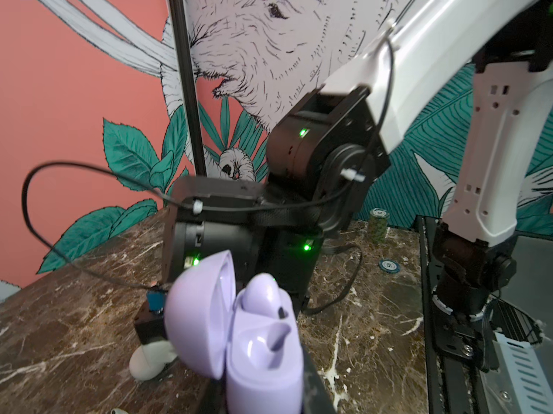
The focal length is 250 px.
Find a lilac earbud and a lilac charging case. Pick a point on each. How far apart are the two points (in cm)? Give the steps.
Lilac earbud: at (260, 297), depth ≈ 8.1 cm
Lilac charging case: at (240, 345), depth ≈ 6.7 cm
Gap across the image ≈ 0.9 cm
Depth gap = 8.1 - 6.7 = 1.4 cm
Distance = √(gap across the image² + depth gap²) = √(0.9² + 1.4²) = 1.7 cm
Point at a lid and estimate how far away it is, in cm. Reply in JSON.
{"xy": [203, 291], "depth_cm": 6.8}
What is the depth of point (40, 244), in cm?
55.5
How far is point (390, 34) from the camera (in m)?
0.176
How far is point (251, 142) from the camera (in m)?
0.825
